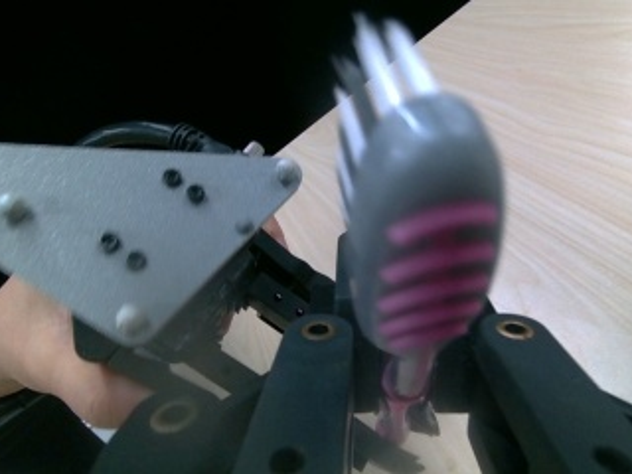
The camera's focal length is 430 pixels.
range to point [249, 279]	16.9 centimeters
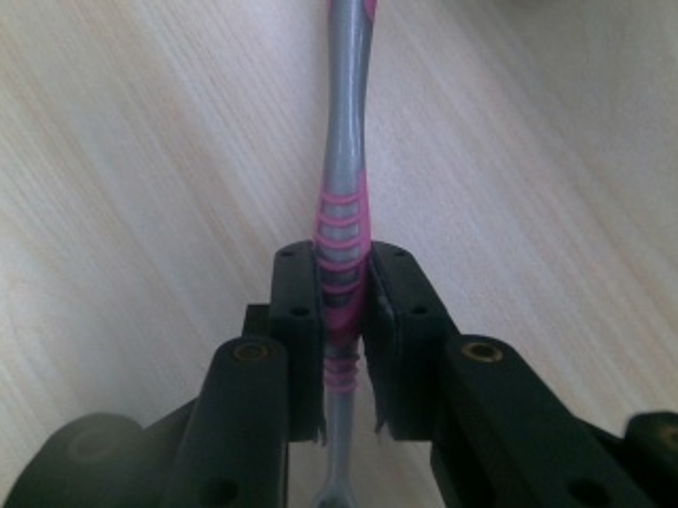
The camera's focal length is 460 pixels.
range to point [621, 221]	13.6 centimeters
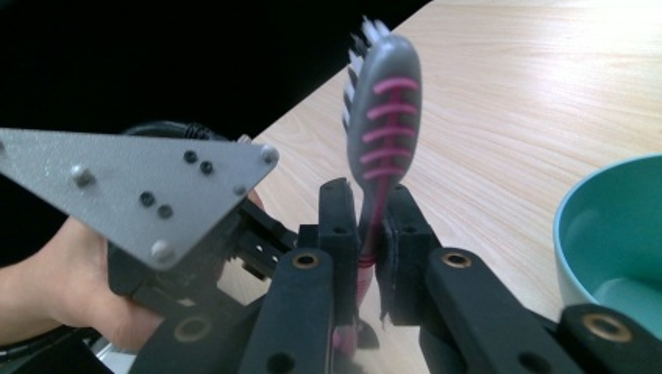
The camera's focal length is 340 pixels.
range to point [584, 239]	17.0 centimeters
